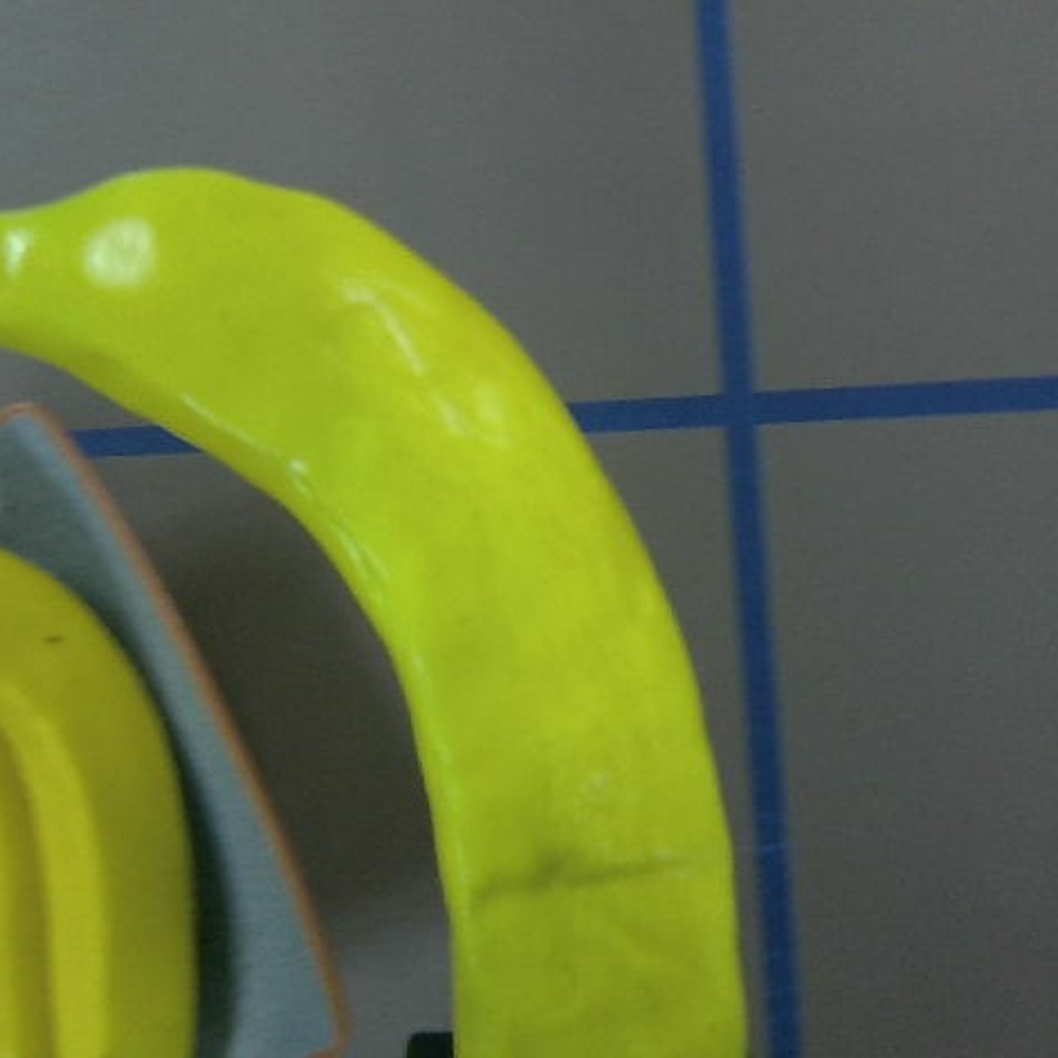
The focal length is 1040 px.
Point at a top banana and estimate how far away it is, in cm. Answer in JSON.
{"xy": [239, 311], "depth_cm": 11.9}
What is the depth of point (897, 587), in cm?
31.5
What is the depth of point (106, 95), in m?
0.385
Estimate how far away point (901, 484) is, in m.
0.312
